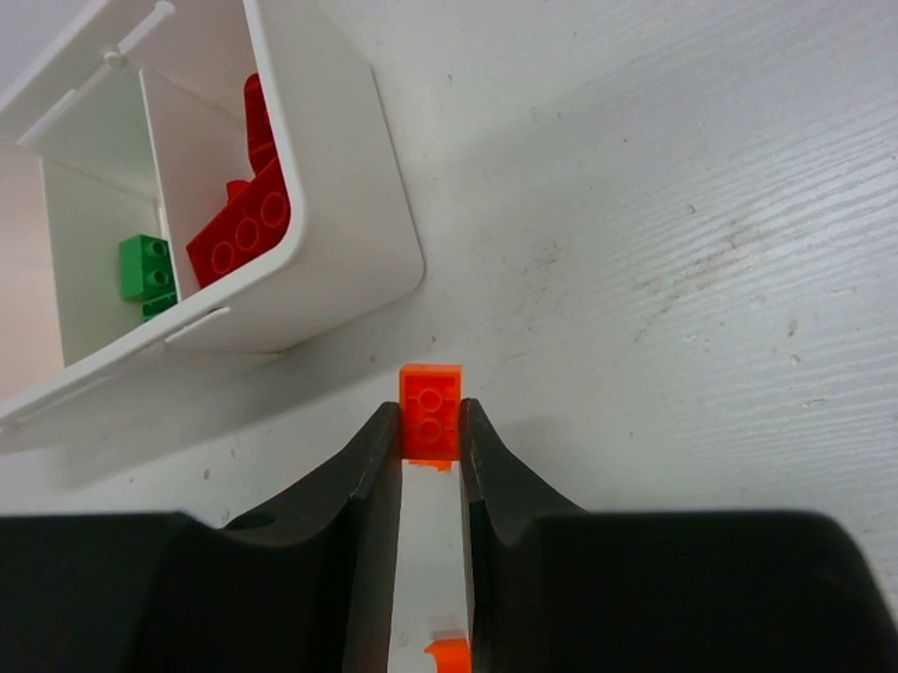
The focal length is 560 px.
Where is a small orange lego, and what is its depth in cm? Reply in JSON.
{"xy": [428, 386], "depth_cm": 14.1}
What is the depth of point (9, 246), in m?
0.34
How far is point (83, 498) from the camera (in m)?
0.36
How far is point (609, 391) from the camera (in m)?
0.20
